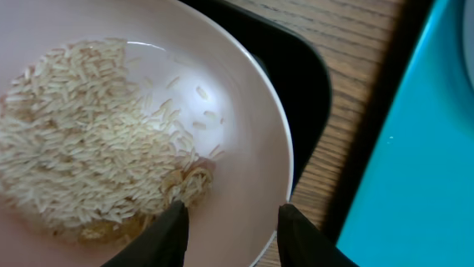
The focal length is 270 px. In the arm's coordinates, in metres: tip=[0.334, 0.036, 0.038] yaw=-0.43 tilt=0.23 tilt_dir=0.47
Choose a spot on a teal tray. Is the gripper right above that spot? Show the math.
Teal tray: at (422, 222)
Going straight down, the gripper lands at: (222, 177)
Gap right in the picture ≈ 0.133 m
Gap up in the picture ≈ -0.051 m
Picture right, in the arm's axes = (cos(yaw), sin(yaw)) = (cos(-0.43), sin(-0.43)) = (0.909, -0.417)
Picture up, in the arm's axes = (-sin(yaw), cos(yaw)) = (0.417, 0.909)
Move = gap right × picture right + gap up × picture up = 0.133 × (0.909, -0.417) + (-0.051) × (0.417, 0.909) = (0.100, -0.102) m
Goal = tip + move = (0.334, 0.036) + (0.100, -0.102) = (0.434, -0.066) m
Length of the move = √(0.100² + (-0.102)²) = 0.143 m
Lined up (within 0.02 m)? 0.143 ≥ 0.02, so no
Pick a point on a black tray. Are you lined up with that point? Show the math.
Black tray: at (291, 61)
Going straight down, the gripper lands at: (222, 177)
Gap right in the picture ≈ 0.035 m
Gap up in the picture ≈ 0.050 m
Picture right, in the arm's axes = (cos(yaw), sin(yaw)) = (cos(-0.43), sin(-0.43)) = (0.909, -0.417)
Picture up, in the arm's axes = (-sin(yaw), cos(yaw)) = (0.417, 0.909)
Move = gap right × picture right + gap up × picture up = 0.035 × (0.909, -0.417) + 0.050 × (0.417, 0.909) = (0.053, 0.031) m
Goal = tip + move = (0.334, 0.036) + (0.053, 0.031) = (0.387, 0.067) m
Length of the move = √(0.053² + 0.031²) = 0.061 m
Lined up (within 0.02 m)? 0.061 ≥ 0.02, so no
